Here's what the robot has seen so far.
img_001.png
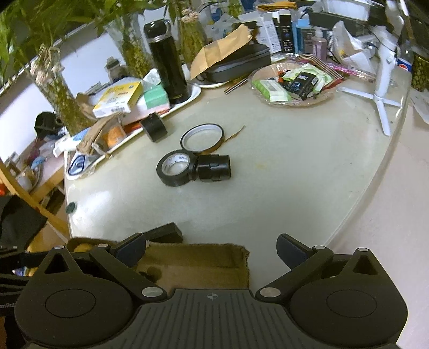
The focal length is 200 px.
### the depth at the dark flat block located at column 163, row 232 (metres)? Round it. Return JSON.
{"answer_m": 0.25}

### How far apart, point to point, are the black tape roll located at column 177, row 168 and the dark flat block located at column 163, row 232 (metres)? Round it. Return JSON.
{"answer_m": 0.14}

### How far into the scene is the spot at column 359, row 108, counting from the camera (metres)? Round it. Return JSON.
{"answer_m": 0.37}

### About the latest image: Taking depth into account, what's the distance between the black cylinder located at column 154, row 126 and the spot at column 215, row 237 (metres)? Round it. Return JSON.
{"answer_m": 0.26}

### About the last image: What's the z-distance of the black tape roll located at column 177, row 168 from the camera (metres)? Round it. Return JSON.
{"answer_m": 0.36}

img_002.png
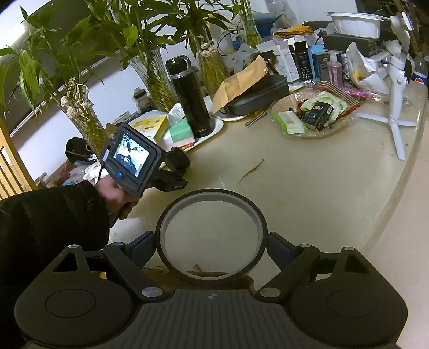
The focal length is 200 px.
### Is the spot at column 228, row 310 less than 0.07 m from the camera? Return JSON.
{"answer": true}

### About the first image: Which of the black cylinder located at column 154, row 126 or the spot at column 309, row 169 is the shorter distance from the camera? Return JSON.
{"answer": "spot at column 309, row 169"}

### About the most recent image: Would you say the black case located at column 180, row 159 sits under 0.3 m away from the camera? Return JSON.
{"answer": false}

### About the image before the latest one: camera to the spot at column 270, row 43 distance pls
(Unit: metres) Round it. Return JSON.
{"answer_m": 0.57}

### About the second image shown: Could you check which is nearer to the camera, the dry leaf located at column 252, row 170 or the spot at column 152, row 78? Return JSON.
{"answer": "dry leaf located at column 252, row 170"}

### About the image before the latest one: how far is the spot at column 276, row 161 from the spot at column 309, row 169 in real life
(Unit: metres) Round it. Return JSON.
{"answer_m": 0.06}

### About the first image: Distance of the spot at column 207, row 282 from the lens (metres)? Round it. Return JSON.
{"answer_m": 0.22}

